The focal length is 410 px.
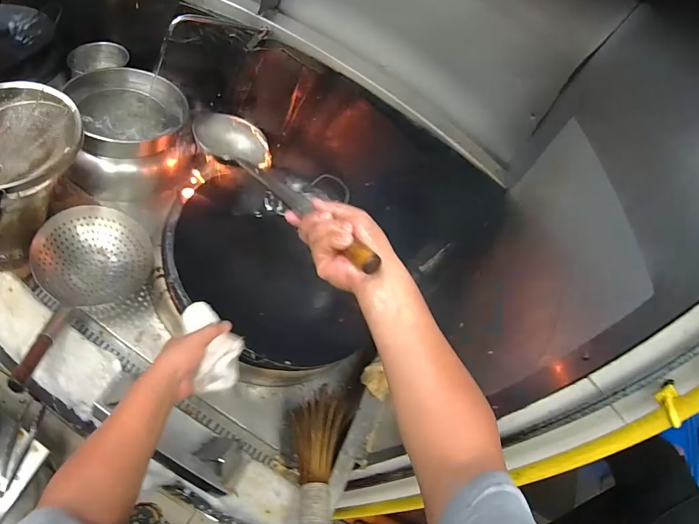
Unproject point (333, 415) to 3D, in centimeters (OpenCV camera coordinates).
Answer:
(-2.2, 27.7, 71.3)

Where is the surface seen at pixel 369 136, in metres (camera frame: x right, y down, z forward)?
(0.057, -0.293, 0.937)

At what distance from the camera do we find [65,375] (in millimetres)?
503

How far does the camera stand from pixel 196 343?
48.4 cm

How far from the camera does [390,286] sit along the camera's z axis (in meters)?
0.431

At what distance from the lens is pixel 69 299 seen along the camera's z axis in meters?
0.615

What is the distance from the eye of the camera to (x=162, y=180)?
0.891 metres

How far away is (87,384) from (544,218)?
33.68 inches

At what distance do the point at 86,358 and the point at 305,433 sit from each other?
0.393 metres

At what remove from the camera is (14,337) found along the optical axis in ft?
1.590

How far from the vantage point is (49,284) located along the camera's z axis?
1.910 feet

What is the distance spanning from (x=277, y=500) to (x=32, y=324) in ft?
1.647

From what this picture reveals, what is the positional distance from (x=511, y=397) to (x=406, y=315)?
250 mm

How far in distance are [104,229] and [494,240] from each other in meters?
0.810

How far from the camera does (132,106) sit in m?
0.837

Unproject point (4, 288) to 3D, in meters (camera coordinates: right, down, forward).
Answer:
(-0.553, 0.035, 0.495)

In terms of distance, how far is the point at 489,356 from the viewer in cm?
61.5
